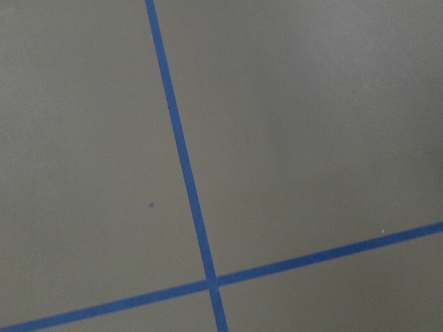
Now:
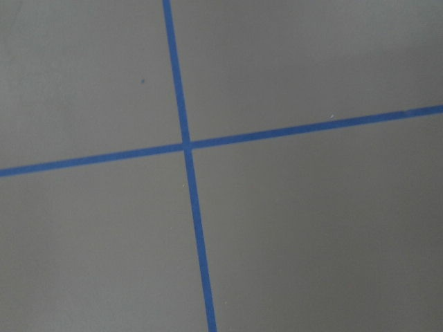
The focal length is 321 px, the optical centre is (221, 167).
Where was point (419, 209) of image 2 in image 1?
out of view
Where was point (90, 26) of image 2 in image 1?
[58, 177]
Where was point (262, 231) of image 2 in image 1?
out of view
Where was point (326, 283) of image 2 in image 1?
out of view
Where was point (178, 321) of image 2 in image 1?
out of view
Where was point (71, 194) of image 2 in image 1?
out of view
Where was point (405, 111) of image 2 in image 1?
out of view
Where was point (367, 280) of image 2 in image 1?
out of view
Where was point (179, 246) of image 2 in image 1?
out of view
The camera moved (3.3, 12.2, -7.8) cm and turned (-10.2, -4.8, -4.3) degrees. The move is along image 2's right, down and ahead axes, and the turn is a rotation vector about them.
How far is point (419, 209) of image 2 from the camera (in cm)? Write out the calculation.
Same point in image 1: out of view, so can't triangulate
Depth ≈ 38.4 cm
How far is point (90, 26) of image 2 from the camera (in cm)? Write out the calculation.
Same point in image 1: (58, 177)
Lens distortion: small
With the camera's turn undone = (58, 177) rotated by (10.2, 4.8, 4.3) degrees = (90, 109)
Shift in y = 109 − 26 = 83 px
Pixels from centre = 109 − 167 = -58 px
Depth = (focal length × move down − pixels from centre × move ahead) ÷ shift = (321 × 12.2 − (-58) × (-7.8)) ÷ 83 = (3916.2 − 452.4) ÷ 83 = 3463.8 ÷ 83 = 41.7 cm
